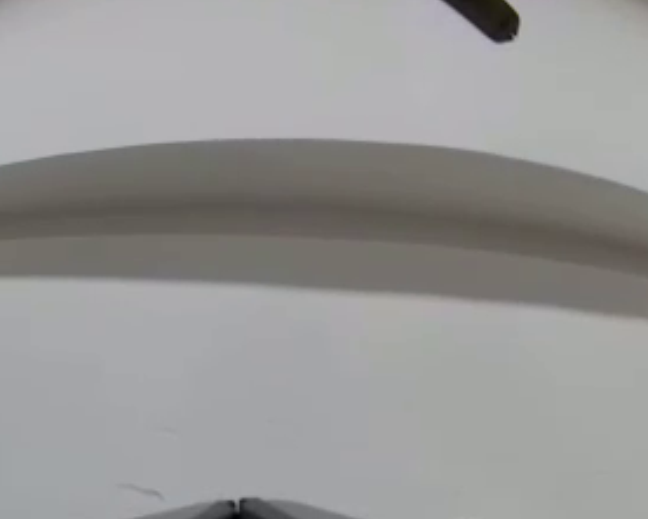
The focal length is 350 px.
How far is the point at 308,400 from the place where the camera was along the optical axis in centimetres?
48.6

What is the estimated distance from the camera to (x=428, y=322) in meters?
0.57

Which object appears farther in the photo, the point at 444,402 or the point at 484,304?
the point at 484,304

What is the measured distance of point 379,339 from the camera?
1.783ft

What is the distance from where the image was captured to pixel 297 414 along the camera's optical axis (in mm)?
474

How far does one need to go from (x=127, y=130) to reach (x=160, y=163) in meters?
0.08

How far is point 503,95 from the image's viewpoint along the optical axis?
613 millimetres

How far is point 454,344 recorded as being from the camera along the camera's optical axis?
55.4cm

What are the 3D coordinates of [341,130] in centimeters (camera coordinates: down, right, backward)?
(-18.4, 2.9, -51.8)

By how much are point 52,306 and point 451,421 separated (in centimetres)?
69.8

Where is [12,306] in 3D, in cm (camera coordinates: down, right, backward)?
(6.6, -58.0, -49.8)

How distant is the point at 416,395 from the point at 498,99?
1.654 feet

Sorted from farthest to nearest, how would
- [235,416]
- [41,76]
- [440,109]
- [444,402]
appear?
[41,76] > [440,109] > [444,402] > [235,416]

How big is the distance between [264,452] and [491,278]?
0.47 meters

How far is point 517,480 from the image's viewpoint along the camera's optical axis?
0.46 m

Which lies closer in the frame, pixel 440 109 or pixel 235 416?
pixel 235 416

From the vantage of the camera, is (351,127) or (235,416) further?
(351,127)

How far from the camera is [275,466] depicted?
433 mm

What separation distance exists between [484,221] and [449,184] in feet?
0.43

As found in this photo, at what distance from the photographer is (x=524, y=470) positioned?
0.47 meters

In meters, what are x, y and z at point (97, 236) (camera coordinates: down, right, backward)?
(-0.061, -0.423, -0.588)

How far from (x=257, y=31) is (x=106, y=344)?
66.1 cm

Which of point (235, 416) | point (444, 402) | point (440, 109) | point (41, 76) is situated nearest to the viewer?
point (235, 416)
